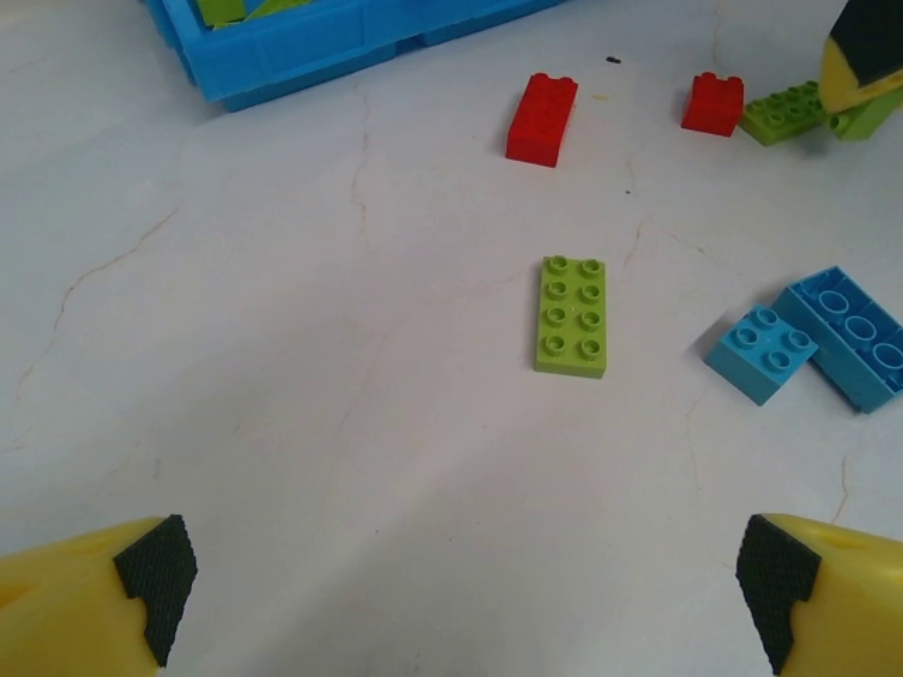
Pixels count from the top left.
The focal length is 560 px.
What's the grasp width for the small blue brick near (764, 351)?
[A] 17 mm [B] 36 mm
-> [B] 36 mm
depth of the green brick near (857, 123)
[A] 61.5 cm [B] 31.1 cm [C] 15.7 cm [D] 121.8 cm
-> [B] 31.1 cm
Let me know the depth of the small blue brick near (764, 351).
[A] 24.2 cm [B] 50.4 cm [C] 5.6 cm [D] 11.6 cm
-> [A] 24.2 cm
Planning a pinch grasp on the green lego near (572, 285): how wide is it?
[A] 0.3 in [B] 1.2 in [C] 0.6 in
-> [B] 1.2 in
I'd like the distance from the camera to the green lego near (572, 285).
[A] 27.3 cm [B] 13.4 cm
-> [A] 27.3 cm
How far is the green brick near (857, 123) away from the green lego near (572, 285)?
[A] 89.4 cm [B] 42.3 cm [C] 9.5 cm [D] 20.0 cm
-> [D] 20.0 cm
